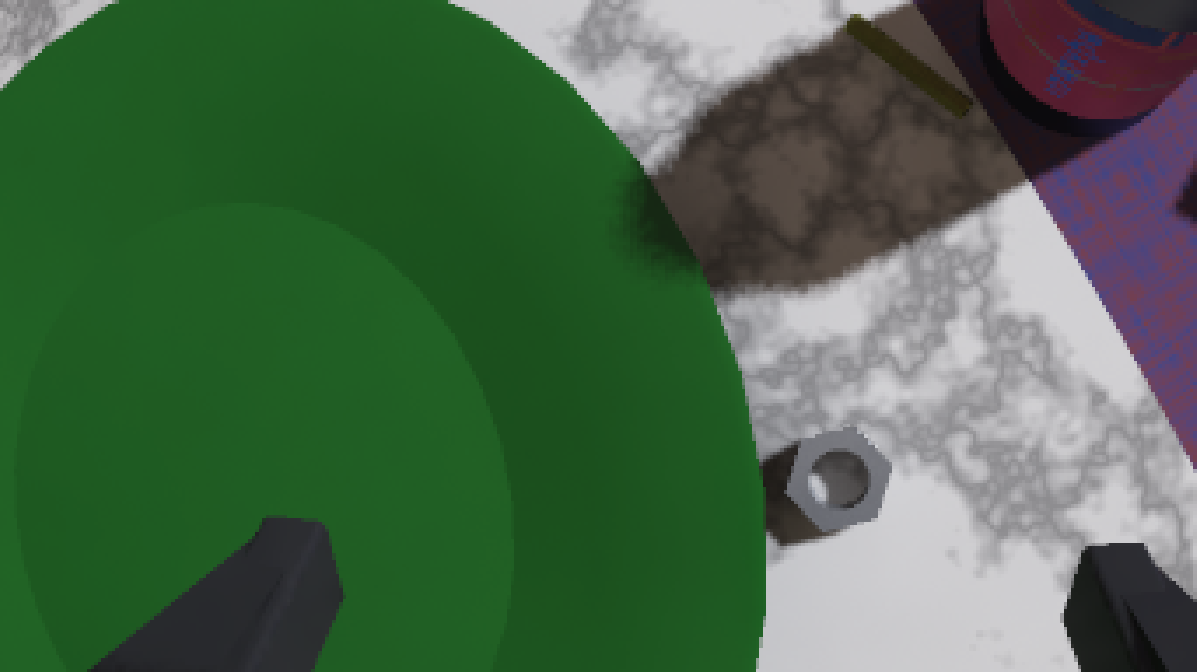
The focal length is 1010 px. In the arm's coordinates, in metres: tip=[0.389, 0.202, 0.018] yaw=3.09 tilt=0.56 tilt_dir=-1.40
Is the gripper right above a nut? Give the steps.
Nut: at (817, 502)
Going straight down, the gripper lands at: (763, 504)
Error right in the picture ≈ 0.009 m
Error up in the picture ≈ -0.001 m
Picture right, in the arm's axes = (cos(yaw), sin(yaw)) = (cos(3.09), sin(3.09)) = (-0.999, 0.052)
Picture up, in the arm's axes = (-sin(yaw), cos(yaw)) = (-0.052, -0.999)
Move = error right * picture right + error up * picture up = 0.009 * (-0.999, 0.052) + (-0.001) * (-0.052, -0.999) = (-0.009, 0.001) m
New position = tip + move = (0.389, 0.202) + (-0.009, 0.001) = (0.380, 0.203) m
Distance to move = sqrt((-0.009)^2 + 0.001^2) = 0.009 m
Lined up (within 0.02 m)? 0.009 < 0.02, so yes
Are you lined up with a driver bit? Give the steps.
Driver bit: at (908, 64)
Going straight down, the gripper lands at: (763, 504)
Error right in the picture ≈ 0.027 m
Error up in the picture ≈ 0.093 m
Picture right, in the arm's axes = (cos(yaw), sin(yaw)) = (cos(3.09), sin(3.09)) = (-0.999, 0.052)
Picture up, in the arm's axes = (-sin(yaw), cos(yaw)) = (-0.052, -0.999)
Move = error right * picture right + error up * picture up = 0.027 * (-0.999, 0.052) + 0.093 * (-0.052, -0.999) = (-0.032, -0.092) m
New position = tip + move = (0.389, 0.202) + (-0.032, -0.092) = (0.357, 0.110) m
Distance to move = sqrt((-0.032)^2 + (-0.092)^2) = 0.097 m
Lined up (within 0.02 m)? 0.097 >= 0.02, so no
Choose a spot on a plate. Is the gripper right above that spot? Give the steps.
Plate: at (376, 376)
Going straight down, the gripper lands at: (763, 504)
Error right in the picture ≈ -0.090 m
Error up in the picture ≈ 0.021 m
Picture right, in the arm's axes = (cos(yaw), sin(yaw)) = (cos(3.09), sin(3.09)) = (-0.999, 0.052)
Picture up, in the arm's axes = (-sin(yaw), cos(yaw)) = (-0.052, -0.999)
Move = error right * picture right + error up * picture up = -0.090 * (-0.999, 0.052) + 0.021 * (-0.052, -0.999) = (0.089, -0.026) m
New position = tip + move = (0.389, 0.202) + (0.089, -0.026) = (0.478, 0.176) m
Distance to move = sqrt(0.089^2 + (-0.026)^2) = 0.093 m
Lined up (within 0.02 m)? 0.093 >= 0.02, so no
